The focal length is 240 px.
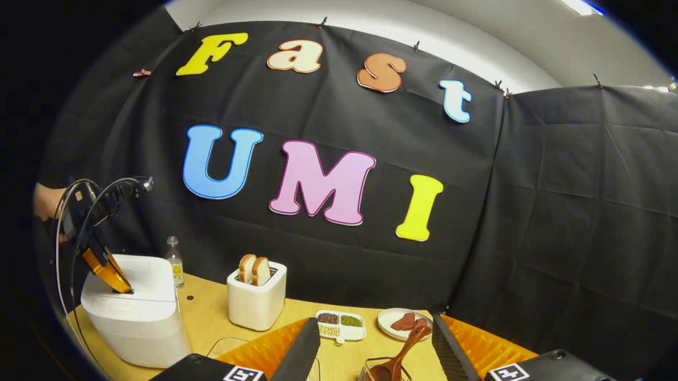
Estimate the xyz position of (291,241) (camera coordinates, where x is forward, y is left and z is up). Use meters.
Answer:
(0.856, 0.184, -0.215)

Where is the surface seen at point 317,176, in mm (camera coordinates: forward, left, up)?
(877, 81, 59)

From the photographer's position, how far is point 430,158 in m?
0.950

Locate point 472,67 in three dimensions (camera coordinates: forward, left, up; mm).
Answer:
(1074, -772, 920)

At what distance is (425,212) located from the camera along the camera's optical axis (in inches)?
36.74

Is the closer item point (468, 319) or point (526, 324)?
point (526, 324)

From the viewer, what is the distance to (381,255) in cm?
89.6

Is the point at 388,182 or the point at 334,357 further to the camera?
the point at 388,182

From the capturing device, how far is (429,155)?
3.117 ft

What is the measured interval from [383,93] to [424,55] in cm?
43.3

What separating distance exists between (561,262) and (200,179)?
4.797ft

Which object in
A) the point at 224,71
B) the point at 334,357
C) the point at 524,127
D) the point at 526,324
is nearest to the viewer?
the point at 334,357

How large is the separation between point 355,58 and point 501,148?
2.998ft

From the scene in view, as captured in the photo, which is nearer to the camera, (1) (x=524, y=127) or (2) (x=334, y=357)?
(2) (x=334, y=357)

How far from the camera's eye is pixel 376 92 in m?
0.927

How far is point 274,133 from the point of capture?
858mm

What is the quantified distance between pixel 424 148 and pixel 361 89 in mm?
406

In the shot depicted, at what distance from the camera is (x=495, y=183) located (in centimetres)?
98.2

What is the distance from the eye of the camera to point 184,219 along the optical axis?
787 mm

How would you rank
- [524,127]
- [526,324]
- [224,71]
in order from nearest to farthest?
1. [526,324]
2. [224,71]
3. [524,127]

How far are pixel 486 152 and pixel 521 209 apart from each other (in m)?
0.385

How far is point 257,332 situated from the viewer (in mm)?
498

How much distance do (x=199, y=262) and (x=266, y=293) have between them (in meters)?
0.496
